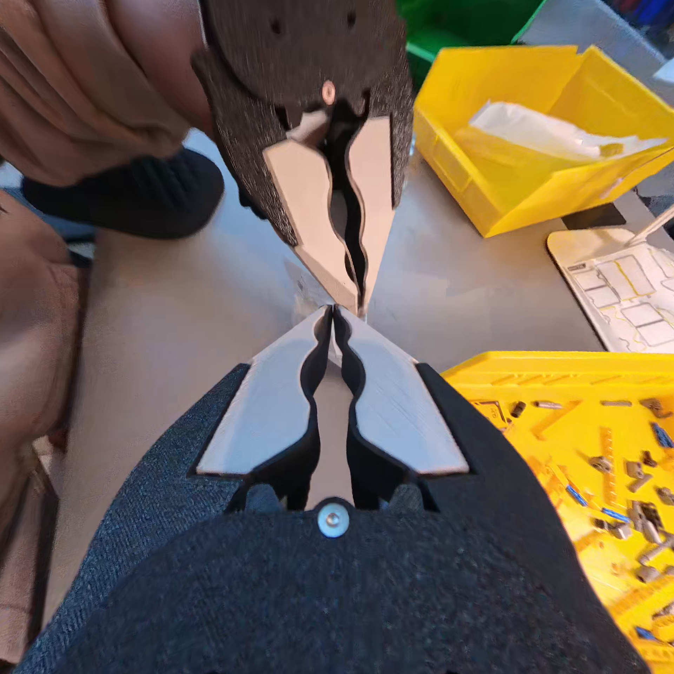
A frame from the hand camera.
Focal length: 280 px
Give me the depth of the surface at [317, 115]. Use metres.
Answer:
0.130
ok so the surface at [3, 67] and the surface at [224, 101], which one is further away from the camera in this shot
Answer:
surface at [3, 67]
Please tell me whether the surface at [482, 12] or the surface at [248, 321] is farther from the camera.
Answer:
surface at [482, 12]
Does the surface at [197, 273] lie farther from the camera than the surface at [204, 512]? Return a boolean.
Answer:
True
